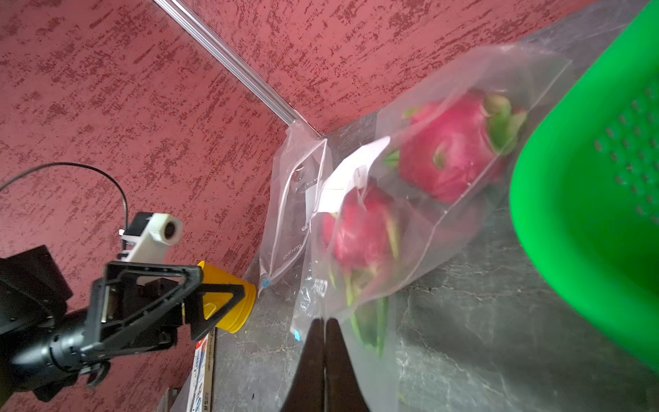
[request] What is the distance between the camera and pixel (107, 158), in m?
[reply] roughly 0.50 meters
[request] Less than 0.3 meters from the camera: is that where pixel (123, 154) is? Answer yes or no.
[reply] no
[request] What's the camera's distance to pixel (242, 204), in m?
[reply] roughly 0.65 meters
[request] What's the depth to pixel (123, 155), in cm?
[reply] roughly 51 centimeters
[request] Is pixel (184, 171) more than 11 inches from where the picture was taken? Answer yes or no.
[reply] yes
